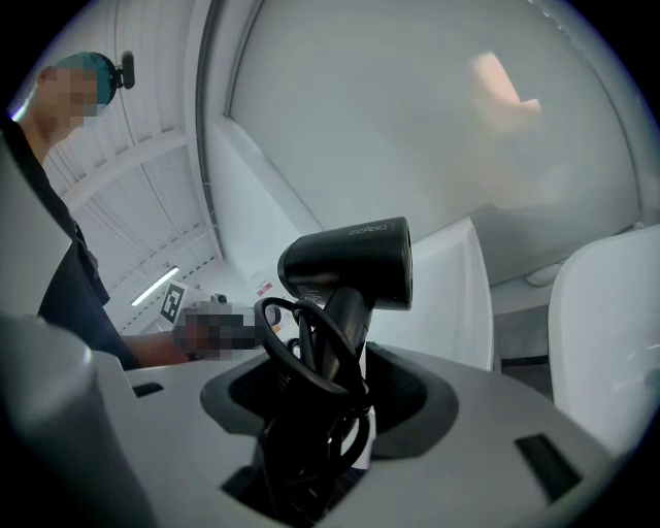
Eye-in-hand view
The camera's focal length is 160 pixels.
How much farther away does pixel (x=194, y=219) sit than pixel (x=453, y=246)?
Options: 17.6 centimetres | 36.6 centimetres | 75.9 centimetres | 157.6 centimetres
157.6 centimetres
distance pixel (x=453, y=246) and pixel (x=194, y=219)
Options: 310.7 centimetres | 486.8 centimetres | 762.7 centimetres
310.7 centimetres
When you look at this picture and think about how far things are from the camera, which would you say is nearer, pixel (x=409, y=209) or pixel (x=372, y=234)?
Options: pixel (x=372, y=234) | pixel (x=409, y=209)
pixel (x=372, y=234)
How far away does pixel (x=302, y=126) sit from the point where this was shot?
Options: 65.4 centimetres | 195.0 centimetres | 113.0 centimetres | 336.5 centimetres
65.4 centimetres
Is pixel (x=203, y=223) located more distant from the camera compared to pixel (x=261, y=246)?
Options: Yes | No
Yes
